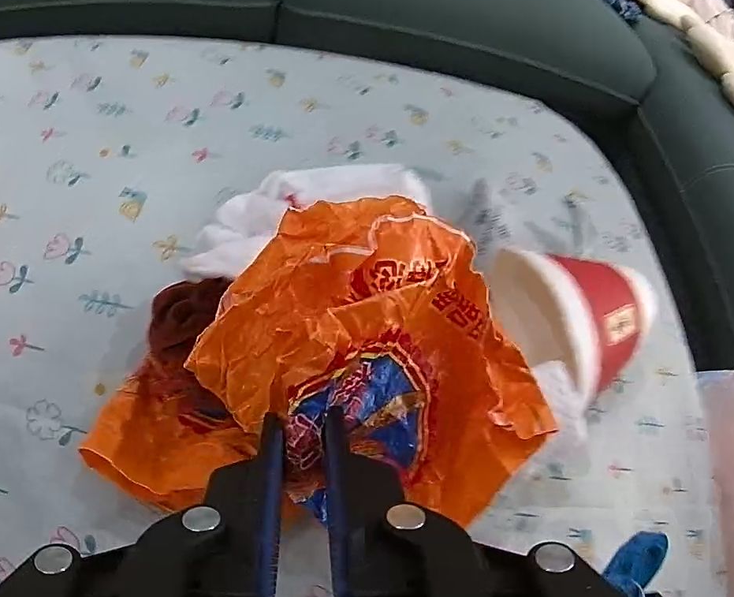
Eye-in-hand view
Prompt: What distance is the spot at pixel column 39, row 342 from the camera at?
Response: Somewhere near 0.171 meters.

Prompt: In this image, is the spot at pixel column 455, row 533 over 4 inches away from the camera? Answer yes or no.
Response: No

